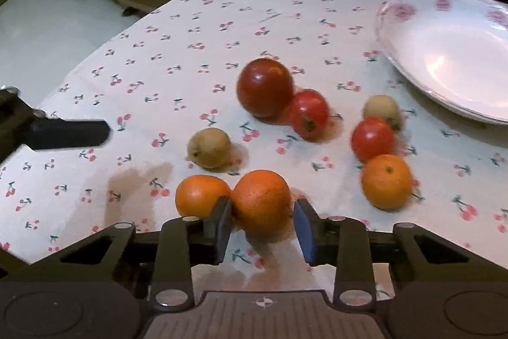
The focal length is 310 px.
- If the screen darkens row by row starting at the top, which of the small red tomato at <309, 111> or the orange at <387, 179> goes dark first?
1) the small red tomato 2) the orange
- 1
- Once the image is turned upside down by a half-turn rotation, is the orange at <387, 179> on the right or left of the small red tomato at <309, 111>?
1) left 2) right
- 1
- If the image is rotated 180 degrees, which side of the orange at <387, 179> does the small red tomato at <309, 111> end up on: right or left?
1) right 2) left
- 1
